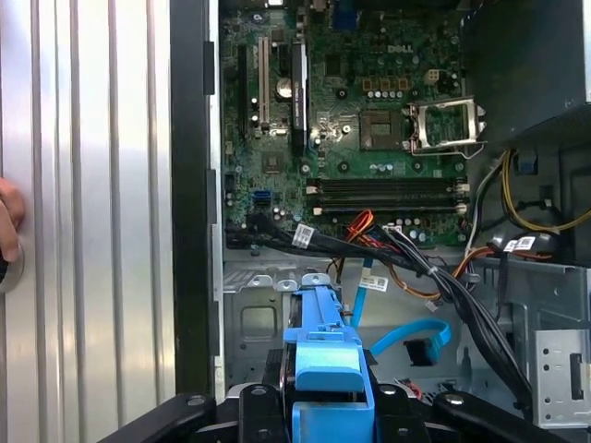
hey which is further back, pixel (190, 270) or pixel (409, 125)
Pixel (409, 125).
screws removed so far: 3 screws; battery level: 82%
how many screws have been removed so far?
3 screws
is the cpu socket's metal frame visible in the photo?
yes, the metal socket frame can be seen near the upper right.
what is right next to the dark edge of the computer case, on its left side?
a ridged silver metal surface is next to it on the left.
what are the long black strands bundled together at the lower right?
they're a bundle of cables.
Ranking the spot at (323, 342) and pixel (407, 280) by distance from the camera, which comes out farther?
Pixel (407, 280).
